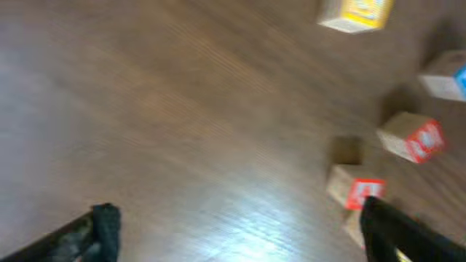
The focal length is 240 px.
Nudging the block at (x=410, y=134) sideways with fingers on its left side in the camera's view: toward the gripper or away from the gripper?
Away from the gripper.
Nudging the red-faced cube at (x=353, y=185) so it sits nearer the image's vertical centre line means moving it which way, right or left?
Left.
